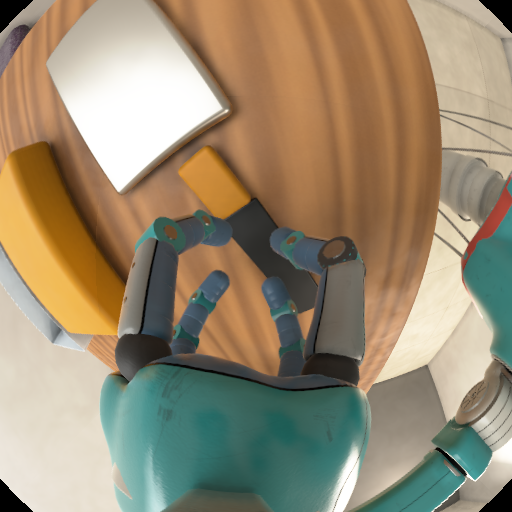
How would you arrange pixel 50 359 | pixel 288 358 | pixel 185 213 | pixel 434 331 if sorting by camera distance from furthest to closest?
1. pixel 434 331
2. pixel 50 359
3. pixel 185 213
4. pixel 288 358

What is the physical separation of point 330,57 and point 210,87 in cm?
8.1

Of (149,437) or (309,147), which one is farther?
(309,147)

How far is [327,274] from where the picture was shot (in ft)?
0.206

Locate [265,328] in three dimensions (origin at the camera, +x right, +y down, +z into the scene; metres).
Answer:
(0.011, 0.086, 0.232)

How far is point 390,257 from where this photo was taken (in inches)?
6.62

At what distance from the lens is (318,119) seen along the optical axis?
10.9 centimetres

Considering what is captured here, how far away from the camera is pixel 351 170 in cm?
12.7

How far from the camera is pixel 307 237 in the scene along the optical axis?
0.088 m

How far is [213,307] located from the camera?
126mm

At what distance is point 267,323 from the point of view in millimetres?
226

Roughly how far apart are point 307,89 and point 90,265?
232 mm

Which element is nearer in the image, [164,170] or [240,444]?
[240,444]

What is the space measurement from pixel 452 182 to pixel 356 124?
441 millimetres

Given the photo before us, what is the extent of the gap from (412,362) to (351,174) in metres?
3.235

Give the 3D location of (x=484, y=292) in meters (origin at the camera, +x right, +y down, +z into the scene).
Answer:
(0.326, 0.052, 0.155)

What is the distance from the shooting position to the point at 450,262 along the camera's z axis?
1023 millimetres

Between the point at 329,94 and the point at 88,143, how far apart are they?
17.8cm

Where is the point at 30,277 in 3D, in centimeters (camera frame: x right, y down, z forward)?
(-27.0, 2.6, 13.5)

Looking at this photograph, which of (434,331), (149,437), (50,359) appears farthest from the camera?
(434,331)

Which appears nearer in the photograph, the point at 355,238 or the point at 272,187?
the point at 272,187

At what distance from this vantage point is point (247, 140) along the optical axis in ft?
0.393

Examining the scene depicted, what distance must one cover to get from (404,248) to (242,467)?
0.681 feet
